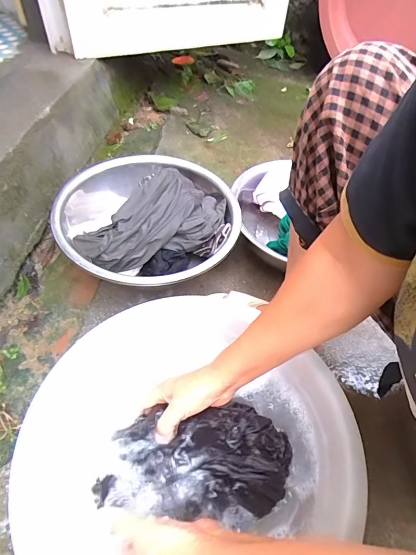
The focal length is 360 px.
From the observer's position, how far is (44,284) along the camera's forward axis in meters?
0.753

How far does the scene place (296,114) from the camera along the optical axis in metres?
1.330

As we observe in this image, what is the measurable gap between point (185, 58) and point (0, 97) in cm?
96.9

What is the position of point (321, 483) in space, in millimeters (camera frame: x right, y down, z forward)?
(144, 262, 453)

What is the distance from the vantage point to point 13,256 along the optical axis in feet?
2.455

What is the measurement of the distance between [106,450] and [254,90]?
1389 mm

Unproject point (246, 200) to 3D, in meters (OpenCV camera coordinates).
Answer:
(0.101, -0.202, 0.923)

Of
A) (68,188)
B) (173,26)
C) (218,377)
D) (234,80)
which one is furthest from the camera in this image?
(234,80)

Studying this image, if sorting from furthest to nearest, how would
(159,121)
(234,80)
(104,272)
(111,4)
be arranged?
(234,80) → (159,121) → (111,4) → (104,272)

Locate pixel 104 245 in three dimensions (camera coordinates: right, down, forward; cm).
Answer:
(-19.4, -6.2, 67.8)

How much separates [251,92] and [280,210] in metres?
0.778

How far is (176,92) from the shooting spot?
1.331 m

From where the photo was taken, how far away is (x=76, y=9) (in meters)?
0.888

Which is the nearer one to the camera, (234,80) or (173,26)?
(173,26)

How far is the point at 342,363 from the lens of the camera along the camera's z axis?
69.7 centimetres

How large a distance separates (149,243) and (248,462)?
426mm

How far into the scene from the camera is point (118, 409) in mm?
498

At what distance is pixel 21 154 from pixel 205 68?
1052mm

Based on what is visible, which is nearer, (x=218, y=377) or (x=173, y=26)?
(x=218, y=377)

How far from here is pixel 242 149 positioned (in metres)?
1.151

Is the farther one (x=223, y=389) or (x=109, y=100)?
(x=109, y=100)

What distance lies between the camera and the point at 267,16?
46.31 inches

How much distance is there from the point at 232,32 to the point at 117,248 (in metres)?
0.926
